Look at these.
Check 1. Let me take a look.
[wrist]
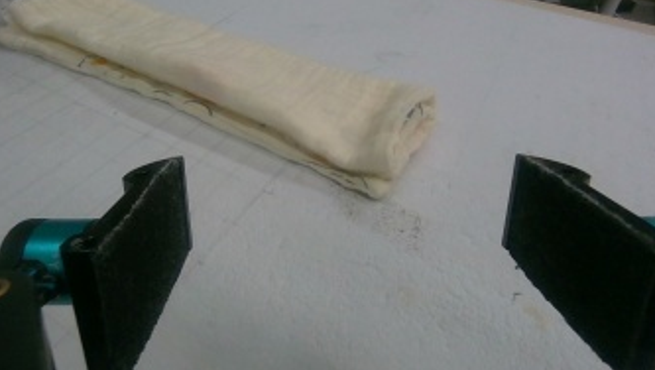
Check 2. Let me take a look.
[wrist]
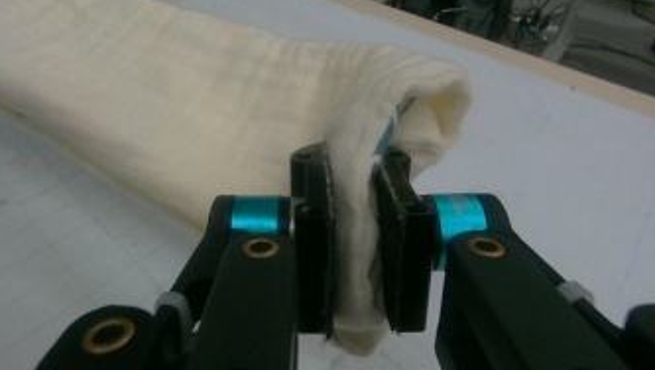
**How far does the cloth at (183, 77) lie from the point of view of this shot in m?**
0.162 meters

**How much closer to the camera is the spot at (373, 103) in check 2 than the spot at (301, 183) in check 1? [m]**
0.107 meters

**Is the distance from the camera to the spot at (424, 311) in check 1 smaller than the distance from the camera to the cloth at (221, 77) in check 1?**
yes

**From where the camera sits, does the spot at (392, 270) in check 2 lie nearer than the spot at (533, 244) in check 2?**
yes

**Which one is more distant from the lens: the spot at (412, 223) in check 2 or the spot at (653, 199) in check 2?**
the spot at (653, 199) in check 2

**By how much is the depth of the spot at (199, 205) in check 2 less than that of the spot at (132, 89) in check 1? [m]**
0.117 meters

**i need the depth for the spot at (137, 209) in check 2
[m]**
0.218 meters

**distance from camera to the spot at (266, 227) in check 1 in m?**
0.189 meters

